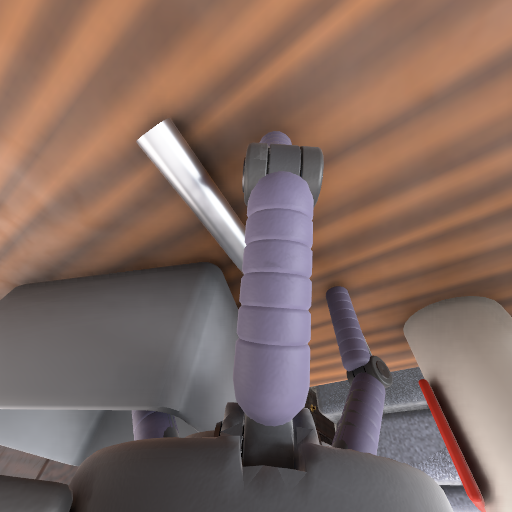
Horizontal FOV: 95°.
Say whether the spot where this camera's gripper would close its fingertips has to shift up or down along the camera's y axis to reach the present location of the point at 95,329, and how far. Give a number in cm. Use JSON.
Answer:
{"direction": "down", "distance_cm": 3.7}

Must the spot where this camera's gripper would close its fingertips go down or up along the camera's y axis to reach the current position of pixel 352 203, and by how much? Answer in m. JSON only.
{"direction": "up", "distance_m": 0.024}

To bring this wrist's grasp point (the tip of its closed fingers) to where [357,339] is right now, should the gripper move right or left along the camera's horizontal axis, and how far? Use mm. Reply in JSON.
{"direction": "right", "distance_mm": 46}

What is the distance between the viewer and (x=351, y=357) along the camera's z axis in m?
0.11

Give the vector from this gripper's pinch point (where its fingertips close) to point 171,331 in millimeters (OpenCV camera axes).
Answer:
(-43, 35, -27)

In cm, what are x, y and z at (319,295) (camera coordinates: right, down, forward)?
(4.3, 2.6, 15.6)

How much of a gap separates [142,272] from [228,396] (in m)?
0.09

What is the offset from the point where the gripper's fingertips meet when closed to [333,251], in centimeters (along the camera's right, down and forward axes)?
(3.9, -0.2, 0.0)

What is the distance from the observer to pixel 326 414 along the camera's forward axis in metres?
1.57

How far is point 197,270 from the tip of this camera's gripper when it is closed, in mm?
40

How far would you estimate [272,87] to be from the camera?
0.09 meters

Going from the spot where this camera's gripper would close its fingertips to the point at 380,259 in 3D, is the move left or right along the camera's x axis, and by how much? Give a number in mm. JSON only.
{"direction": "right", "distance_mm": 66}

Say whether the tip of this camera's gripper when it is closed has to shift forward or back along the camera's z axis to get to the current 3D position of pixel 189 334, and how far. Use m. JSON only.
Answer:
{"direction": "back", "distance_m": 0.028}

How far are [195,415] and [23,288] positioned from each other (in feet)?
0.52

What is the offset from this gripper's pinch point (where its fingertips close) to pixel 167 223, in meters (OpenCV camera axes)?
(-0.053, -0.017, -0.004)

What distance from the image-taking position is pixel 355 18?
0.238 feet

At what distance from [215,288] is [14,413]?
0.17 metres

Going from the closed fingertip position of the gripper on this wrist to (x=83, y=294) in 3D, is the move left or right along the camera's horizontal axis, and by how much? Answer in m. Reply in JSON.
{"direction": "left", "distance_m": 0.109}

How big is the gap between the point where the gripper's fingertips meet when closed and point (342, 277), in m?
0.05

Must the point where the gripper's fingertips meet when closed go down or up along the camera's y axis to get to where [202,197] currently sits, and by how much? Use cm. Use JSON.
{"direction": "up", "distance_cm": 2.4}
